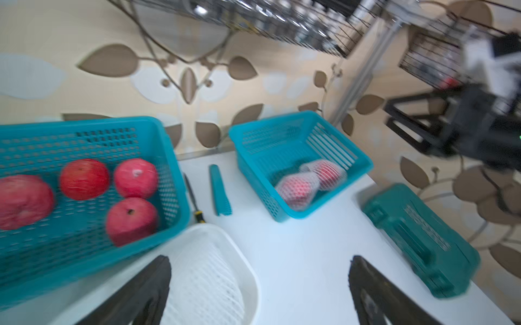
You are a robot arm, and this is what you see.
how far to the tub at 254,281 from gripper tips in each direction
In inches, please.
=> 0.3 inches to the left / 7.5 inches down / 4.3 inches forward
